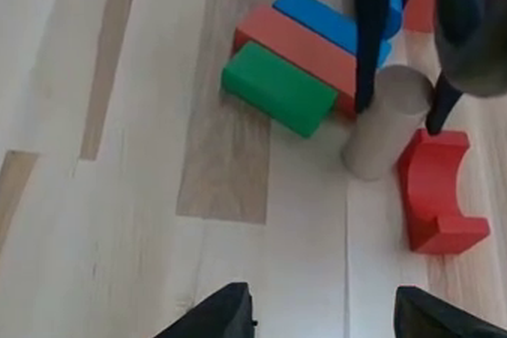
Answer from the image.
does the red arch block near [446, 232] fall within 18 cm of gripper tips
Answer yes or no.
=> Yes
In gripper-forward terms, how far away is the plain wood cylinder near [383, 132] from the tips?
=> ~14.2 cm
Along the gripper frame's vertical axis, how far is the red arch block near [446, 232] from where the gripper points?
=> Down: 3.3 cm
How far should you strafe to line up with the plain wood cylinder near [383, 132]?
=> Right: 4.0 cm
